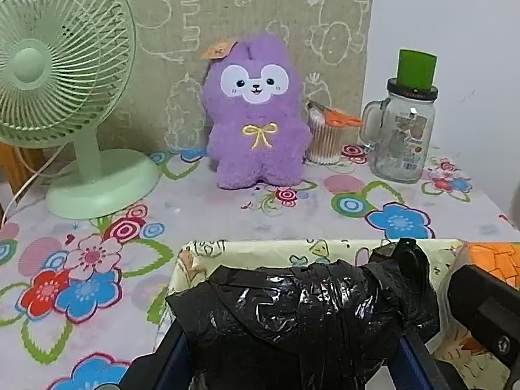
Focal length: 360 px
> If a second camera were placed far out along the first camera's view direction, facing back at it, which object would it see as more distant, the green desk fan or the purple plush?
the green desk fan
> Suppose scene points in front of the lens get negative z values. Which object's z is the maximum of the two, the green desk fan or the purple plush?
the green desk fan
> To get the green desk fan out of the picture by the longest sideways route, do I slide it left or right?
right
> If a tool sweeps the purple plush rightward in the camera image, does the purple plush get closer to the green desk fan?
no
